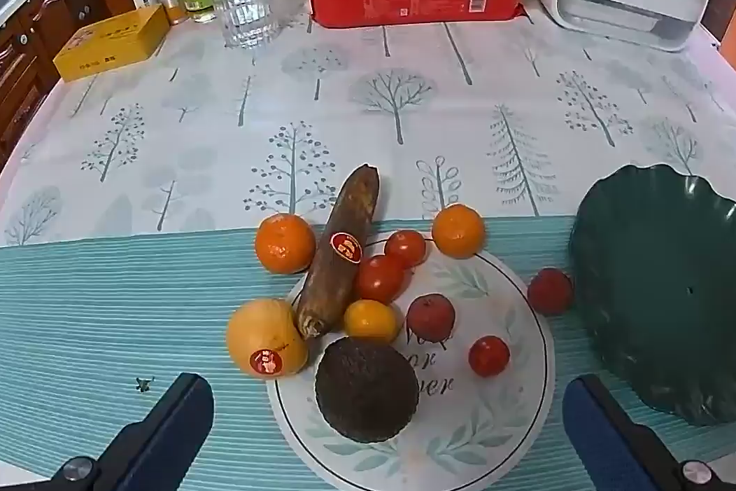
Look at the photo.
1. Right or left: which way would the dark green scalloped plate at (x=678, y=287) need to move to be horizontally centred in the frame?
left
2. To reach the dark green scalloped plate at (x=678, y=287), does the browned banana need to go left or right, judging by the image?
right
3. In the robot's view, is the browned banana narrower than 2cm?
no
